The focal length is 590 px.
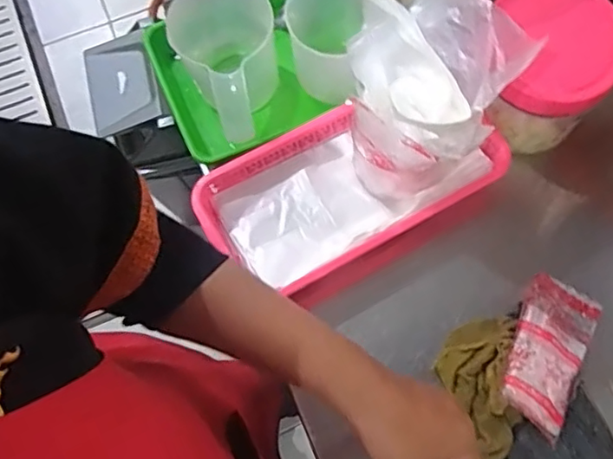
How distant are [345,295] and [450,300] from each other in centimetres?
10.4

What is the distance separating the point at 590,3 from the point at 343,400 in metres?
0.388

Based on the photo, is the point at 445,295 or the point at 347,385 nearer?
the point at 347,385

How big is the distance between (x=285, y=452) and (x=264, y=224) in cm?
83.7

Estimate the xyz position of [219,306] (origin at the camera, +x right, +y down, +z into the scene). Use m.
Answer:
(-0.052, 0.047, 0.370)

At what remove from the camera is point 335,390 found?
1.210 ft

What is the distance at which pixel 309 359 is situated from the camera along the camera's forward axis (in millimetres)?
368

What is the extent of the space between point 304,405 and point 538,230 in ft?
1.747

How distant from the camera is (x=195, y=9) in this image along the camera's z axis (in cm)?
60.1

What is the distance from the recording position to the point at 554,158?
59.3cm

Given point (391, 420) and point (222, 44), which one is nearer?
point (391, 420)

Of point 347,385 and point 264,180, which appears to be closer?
point 347,385

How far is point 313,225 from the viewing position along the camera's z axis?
1.871 feet

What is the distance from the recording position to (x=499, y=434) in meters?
0.496

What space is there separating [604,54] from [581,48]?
20mm

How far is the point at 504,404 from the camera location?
1.593 ft

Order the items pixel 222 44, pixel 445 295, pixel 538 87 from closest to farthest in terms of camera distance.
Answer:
pixel 538 87 < pixel 445 295 < pixel 222 44

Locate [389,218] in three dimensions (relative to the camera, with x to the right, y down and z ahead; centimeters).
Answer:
(8.0, -1.0, 55.1)

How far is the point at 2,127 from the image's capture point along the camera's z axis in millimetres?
293

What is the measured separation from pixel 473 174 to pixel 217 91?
25.1cm

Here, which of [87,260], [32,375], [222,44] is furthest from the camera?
[222,44]

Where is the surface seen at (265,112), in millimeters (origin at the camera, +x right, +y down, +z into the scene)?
(-40, -122, 621)

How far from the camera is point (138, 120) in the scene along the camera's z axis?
1.012 m
